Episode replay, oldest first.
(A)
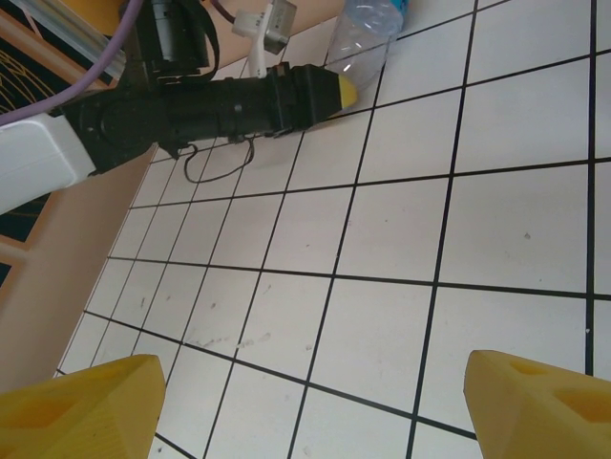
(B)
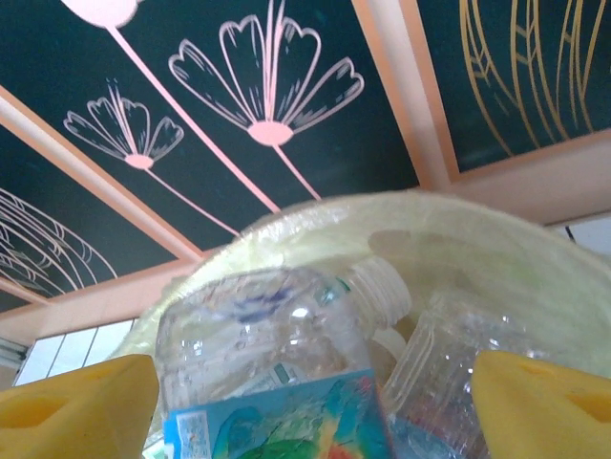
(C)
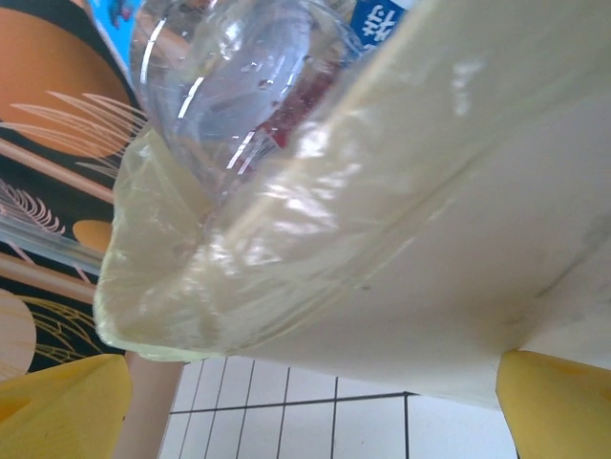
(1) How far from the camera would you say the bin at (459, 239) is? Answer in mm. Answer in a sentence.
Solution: It's 67 mm away.
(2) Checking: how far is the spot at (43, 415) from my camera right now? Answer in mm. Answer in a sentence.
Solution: That's 64 mm.
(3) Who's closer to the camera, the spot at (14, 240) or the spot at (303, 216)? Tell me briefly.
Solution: Closer: the spot at (303, 216)
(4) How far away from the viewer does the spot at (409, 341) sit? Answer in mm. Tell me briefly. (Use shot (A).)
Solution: About 294 mm.
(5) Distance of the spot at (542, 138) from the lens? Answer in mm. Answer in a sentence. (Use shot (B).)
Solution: It's about 367 mm away.
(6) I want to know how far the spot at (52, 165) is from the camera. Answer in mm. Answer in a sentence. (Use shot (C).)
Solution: It's roughly 623 mm from the lens.
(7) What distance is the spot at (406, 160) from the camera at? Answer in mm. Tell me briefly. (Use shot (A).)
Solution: Estimated at 369 mm.
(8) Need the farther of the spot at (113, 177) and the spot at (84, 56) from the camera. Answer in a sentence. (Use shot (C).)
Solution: The spot at (113, 177) sits farther back.
